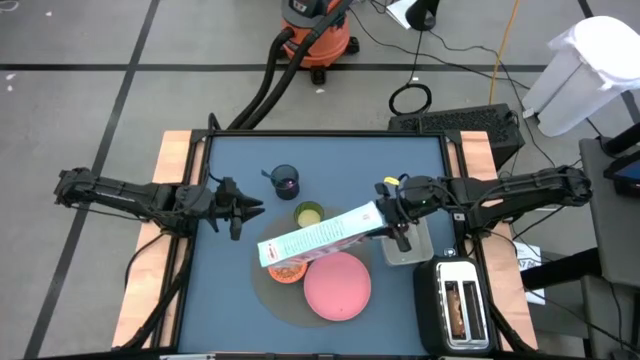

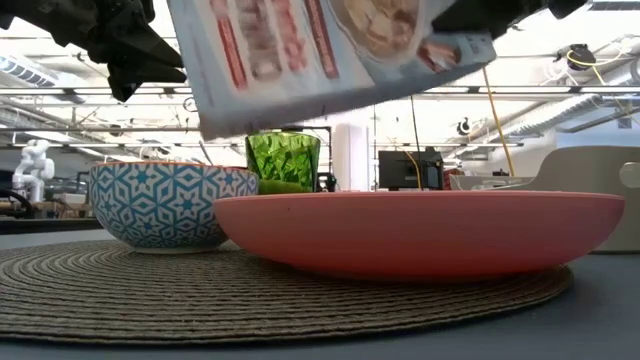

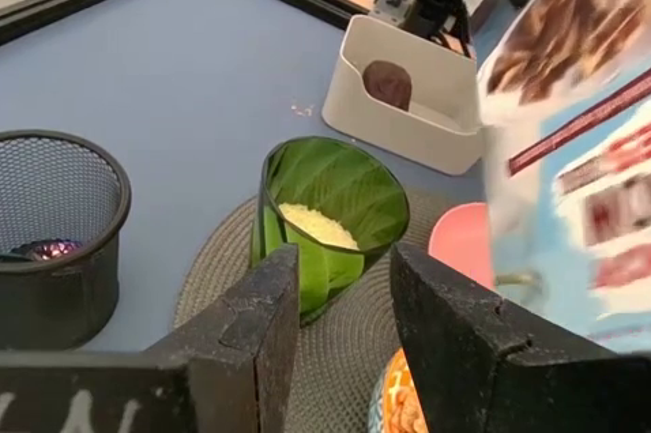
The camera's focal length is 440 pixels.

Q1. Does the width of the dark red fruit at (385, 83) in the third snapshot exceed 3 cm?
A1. yep

